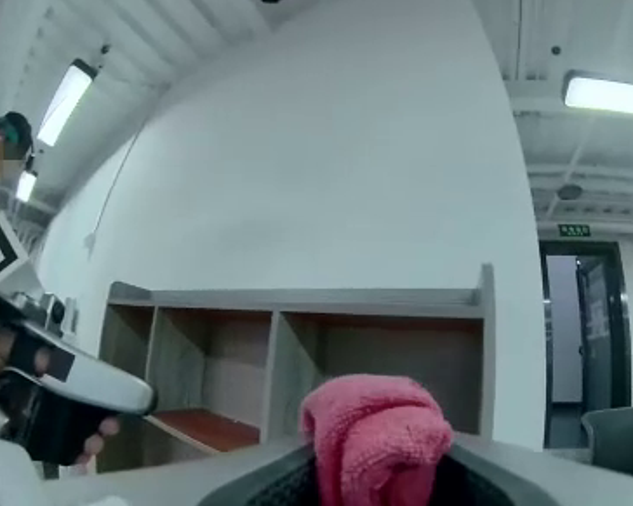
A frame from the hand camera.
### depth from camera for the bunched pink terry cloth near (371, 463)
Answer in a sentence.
The bunched pink terry cloth near (371, 463) appears at a camera distance of 6.0 cm.

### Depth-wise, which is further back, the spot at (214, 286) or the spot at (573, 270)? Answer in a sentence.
Comparing the spot at (214, 286) with the spot at (573, 270), the object at greater depth is the spot at (573, 270).

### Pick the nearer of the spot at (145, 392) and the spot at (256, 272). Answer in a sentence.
Of the spot at (145, 392) and the spot at (256, 272), the shallower in depth is the spot at (145, 392).

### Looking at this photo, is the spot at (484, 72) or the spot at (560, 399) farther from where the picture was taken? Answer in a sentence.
Looking at the spot at (484, 72) and the spot at (560, 399), the one further back is the spot at (560, 399).

